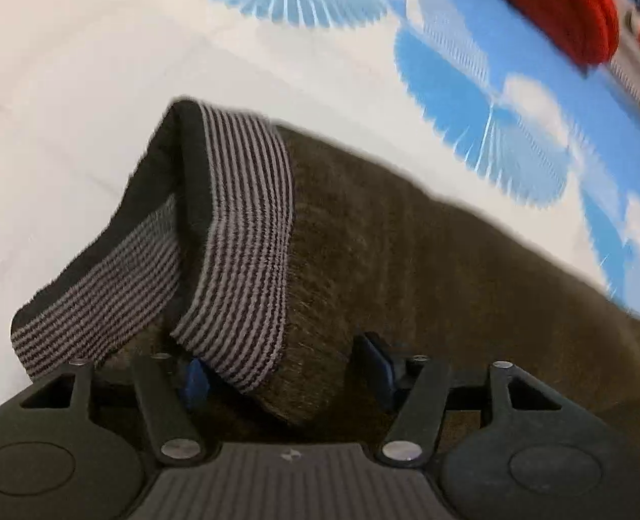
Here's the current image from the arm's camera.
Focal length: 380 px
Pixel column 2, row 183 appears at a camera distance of 6.1 in.
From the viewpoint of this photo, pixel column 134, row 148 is 7.6 in away.
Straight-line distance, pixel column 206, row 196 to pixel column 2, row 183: 5.7 in.
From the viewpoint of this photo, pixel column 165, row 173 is 5.4 in away.
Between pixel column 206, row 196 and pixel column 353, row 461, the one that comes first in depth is pixel column 353, row 461.
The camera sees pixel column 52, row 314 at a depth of 4.2 in.
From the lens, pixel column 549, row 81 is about 19.4 in away.
